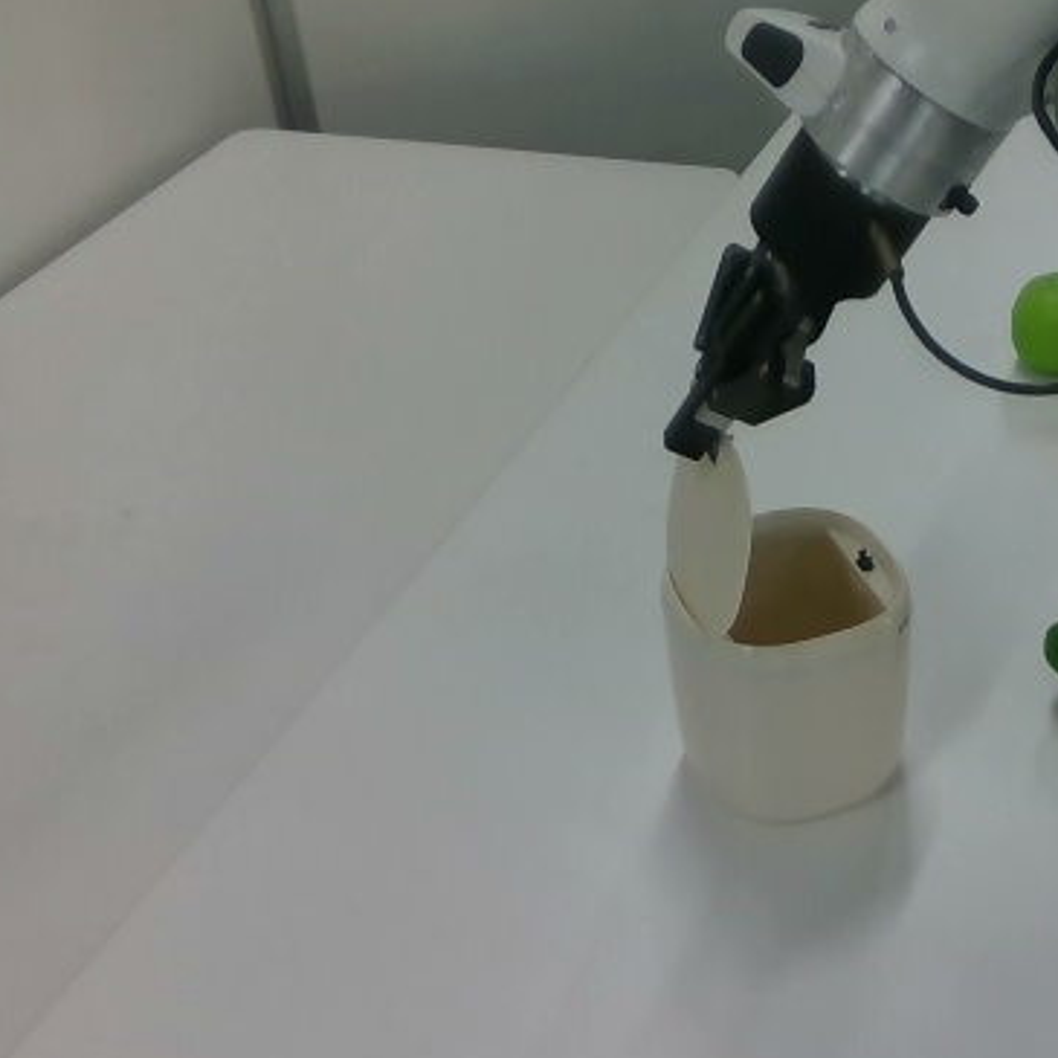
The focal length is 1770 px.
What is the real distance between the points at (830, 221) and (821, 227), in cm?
0.5
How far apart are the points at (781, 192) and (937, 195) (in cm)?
7.3
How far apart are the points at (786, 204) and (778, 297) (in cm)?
4.8
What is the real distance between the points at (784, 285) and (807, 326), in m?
0.024
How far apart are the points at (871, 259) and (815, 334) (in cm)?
4.4
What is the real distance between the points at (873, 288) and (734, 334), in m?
0.072
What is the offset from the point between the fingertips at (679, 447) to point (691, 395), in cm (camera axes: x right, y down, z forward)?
0.6, -2.5, -1.9
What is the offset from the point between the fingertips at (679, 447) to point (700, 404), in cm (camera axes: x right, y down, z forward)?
1.1, -2.0, -2.5
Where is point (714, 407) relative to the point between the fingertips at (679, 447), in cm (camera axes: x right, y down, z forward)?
1.8, -1.6, -5.3
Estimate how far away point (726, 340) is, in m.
0.862
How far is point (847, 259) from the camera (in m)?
0.810
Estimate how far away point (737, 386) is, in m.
0.843
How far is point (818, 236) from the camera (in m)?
0.806
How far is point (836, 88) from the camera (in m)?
0.781
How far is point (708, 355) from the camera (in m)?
0.888
